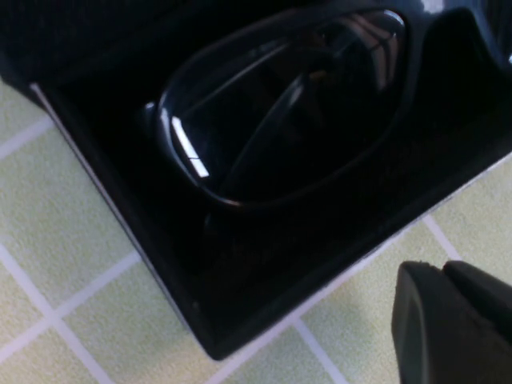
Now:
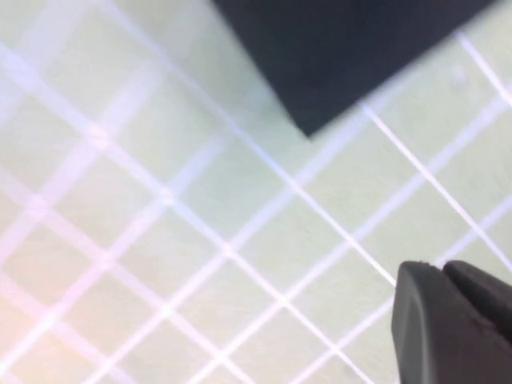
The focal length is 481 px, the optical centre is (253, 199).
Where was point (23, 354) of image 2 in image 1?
out of view
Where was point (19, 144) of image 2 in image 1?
out of view
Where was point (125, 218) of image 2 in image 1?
out of view
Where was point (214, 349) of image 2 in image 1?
out of view
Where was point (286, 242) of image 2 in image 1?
out of view
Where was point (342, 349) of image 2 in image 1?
out of view
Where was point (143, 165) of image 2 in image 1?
out of view
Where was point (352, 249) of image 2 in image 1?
out of view
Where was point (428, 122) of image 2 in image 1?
[378, 339]
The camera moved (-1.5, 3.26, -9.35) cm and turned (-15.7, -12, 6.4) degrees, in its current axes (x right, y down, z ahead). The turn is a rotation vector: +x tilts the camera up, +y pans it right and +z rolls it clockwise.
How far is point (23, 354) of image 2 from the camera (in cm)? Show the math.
Match in image 1: out of view, so can't triangulate
Depth by eye ≈ 27.3 cm
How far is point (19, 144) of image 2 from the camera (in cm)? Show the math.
Match in image 1: out of view, so can't triangulate
Depth by eye ≈ 23.6 cm
